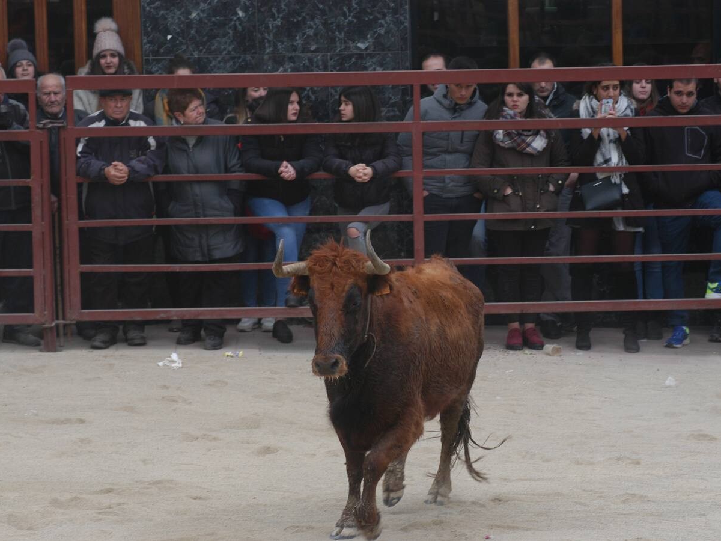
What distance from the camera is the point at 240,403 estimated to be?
16361mm

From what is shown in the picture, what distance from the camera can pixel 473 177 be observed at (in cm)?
1937

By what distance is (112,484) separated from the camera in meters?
13.0

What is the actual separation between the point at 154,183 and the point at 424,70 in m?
2.69

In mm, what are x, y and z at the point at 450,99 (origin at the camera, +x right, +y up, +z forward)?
(743, 1404, 19436)

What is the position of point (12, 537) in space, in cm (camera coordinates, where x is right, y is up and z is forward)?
(-163, -125, 1110)

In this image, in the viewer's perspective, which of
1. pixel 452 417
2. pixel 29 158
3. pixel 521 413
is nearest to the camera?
pixel 452 417

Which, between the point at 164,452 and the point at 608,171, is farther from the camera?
the point at 608,171

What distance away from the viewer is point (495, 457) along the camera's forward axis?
14.2 metres

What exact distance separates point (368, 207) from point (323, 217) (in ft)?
1.70

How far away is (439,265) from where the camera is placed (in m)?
13.7

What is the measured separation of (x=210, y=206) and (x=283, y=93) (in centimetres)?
108

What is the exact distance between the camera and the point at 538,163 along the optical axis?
1914 centimetres

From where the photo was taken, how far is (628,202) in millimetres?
19198

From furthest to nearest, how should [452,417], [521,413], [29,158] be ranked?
[29,158] → [521,413] → [452,417]

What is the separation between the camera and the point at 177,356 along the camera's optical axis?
60.5 feet

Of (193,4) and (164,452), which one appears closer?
(164,452)

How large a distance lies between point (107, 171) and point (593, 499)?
719 cm

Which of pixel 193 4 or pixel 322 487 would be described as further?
pixel 193 4

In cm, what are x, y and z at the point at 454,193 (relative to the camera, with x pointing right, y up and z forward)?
(77, 63, 1942)

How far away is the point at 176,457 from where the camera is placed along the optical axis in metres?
14.1

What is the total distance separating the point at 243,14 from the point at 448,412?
8.84m

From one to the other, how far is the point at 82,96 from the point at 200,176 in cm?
162
